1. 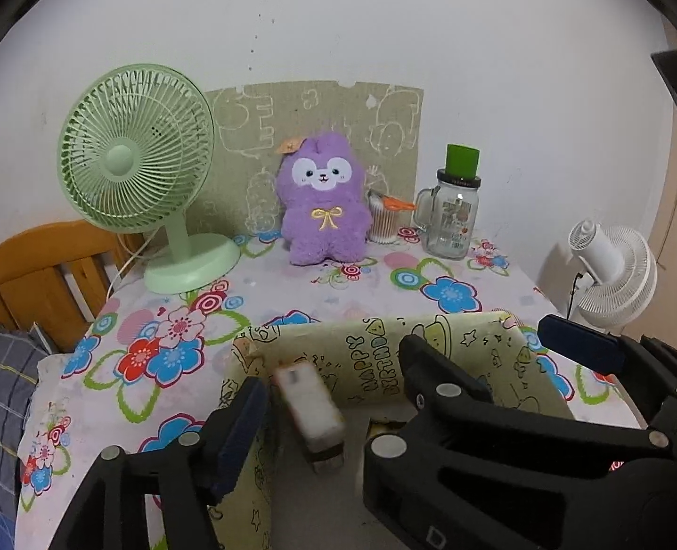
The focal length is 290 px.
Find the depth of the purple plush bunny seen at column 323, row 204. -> 41.3 cm
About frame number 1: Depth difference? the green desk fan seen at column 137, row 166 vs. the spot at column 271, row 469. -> 8.1 cm
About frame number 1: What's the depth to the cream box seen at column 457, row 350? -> 19.7 cm
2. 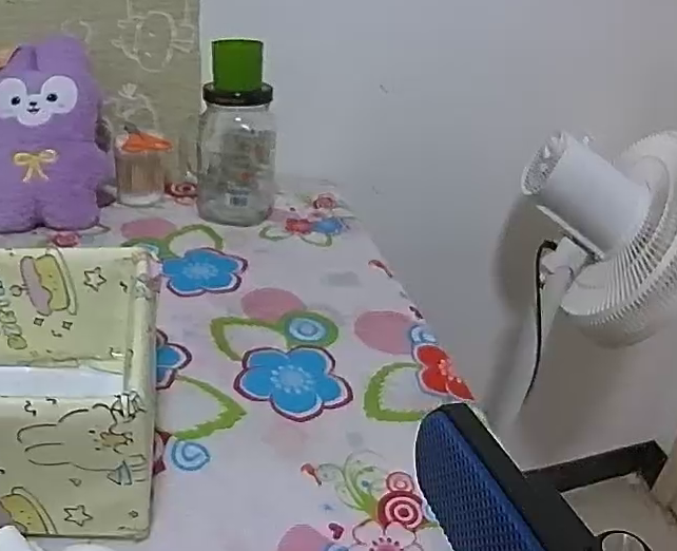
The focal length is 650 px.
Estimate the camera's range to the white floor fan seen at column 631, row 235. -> 75.6 cm
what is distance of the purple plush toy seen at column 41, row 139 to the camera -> 59.3 cm
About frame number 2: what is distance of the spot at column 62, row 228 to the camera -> 62.0 cm
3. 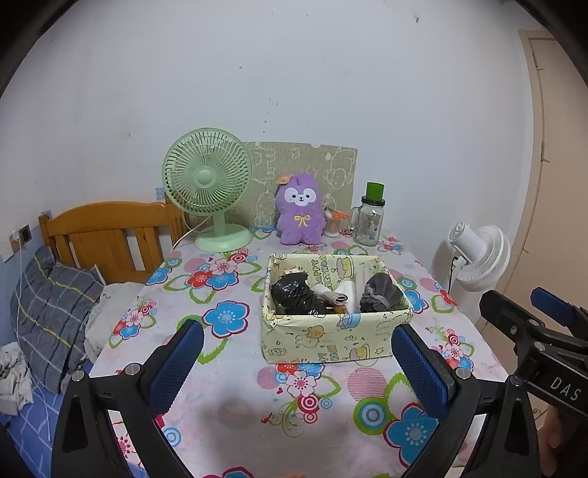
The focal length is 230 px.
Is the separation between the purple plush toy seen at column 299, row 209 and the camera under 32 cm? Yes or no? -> no
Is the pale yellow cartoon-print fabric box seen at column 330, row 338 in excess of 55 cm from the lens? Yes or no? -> no
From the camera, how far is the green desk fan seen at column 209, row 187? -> 46.7 cm
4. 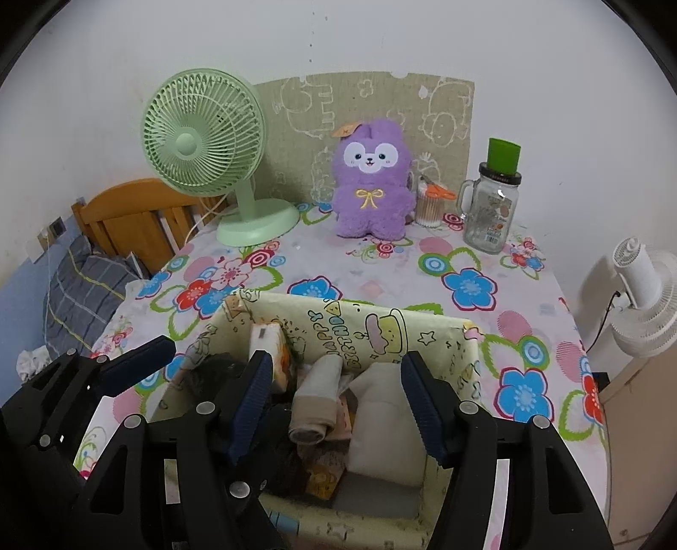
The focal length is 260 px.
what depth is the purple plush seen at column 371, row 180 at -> 39.7 cm
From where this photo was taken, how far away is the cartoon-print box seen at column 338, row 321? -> 19.6 cm
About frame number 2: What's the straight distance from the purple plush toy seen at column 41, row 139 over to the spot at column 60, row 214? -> 8.0 cm
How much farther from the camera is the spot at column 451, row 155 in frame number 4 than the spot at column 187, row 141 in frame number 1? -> 17.4 cm
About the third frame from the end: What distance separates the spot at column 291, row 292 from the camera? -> 56.0 cm
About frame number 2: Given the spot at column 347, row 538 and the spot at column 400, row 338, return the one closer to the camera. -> the spot at column 347, row 538
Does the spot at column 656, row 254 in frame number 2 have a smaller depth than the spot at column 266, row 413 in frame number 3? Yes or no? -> no
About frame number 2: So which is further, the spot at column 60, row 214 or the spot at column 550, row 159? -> the spot at column 550, row 159
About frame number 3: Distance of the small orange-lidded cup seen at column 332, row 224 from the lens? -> 69.2 cm
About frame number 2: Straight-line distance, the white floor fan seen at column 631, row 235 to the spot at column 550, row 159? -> 14.2 cm
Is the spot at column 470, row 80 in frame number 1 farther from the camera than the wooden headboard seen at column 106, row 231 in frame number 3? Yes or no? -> no
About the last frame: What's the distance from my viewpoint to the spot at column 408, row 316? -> 17.8 cm
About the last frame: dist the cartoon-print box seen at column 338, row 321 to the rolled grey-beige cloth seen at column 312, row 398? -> 6.1 cm
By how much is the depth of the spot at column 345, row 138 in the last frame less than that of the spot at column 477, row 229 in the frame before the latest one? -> 31.4 cm
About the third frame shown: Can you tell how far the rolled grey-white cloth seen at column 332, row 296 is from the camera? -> 31.2 cm
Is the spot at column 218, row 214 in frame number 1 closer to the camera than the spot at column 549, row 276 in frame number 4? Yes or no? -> no
